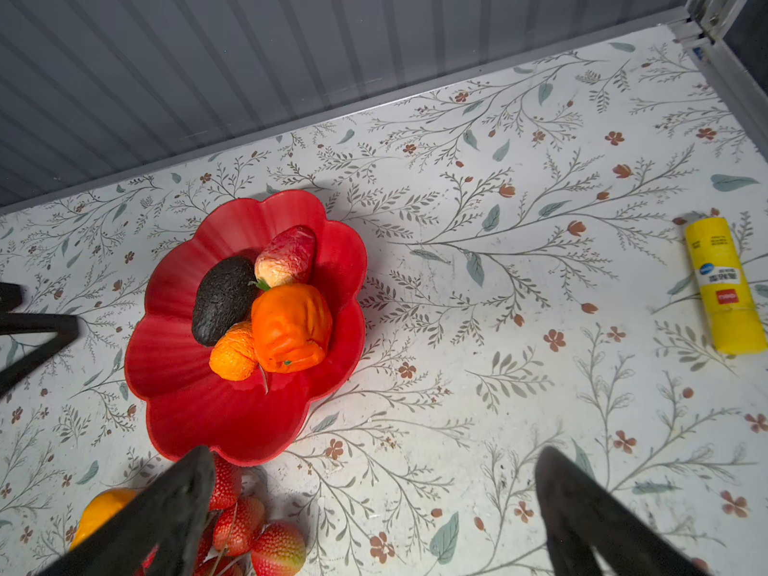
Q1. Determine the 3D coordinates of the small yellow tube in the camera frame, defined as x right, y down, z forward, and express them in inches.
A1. (10.0, 1.5, 8.8)

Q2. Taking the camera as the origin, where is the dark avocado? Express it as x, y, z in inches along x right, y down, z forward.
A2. (-5.9, 0.5, 12.8)

